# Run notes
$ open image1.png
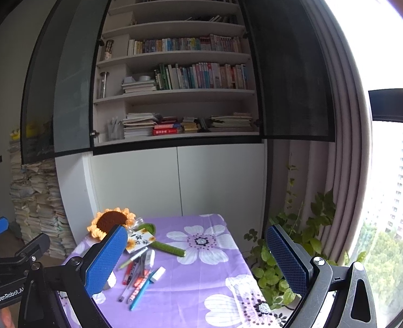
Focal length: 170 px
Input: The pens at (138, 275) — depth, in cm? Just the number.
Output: 35.0
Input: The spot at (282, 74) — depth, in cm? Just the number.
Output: 71.3
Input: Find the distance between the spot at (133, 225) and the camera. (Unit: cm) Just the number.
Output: 55.0
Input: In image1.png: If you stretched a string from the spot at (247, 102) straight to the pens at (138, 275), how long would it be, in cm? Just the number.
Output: 116.1
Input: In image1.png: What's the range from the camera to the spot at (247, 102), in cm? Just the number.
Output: 109.8
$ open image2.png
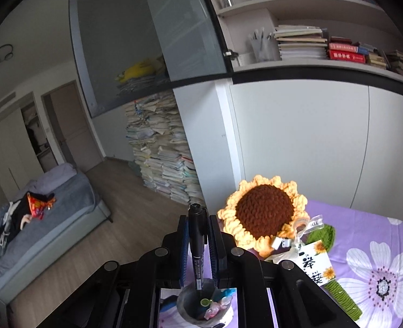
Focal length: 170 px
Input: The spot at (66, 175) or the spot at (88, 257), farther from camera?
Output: spot at (66, 175)
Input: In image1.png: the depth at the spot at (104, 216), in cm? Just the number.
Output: 54.8
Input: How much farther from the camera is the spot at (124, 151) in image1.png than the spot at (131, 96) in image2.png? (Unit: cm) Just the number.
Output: 53.2
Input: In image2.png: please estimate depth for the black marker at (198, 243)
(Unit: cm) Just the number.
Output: 11.1
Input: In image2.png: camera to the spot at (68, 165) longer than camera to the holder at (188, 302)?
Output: Yes.
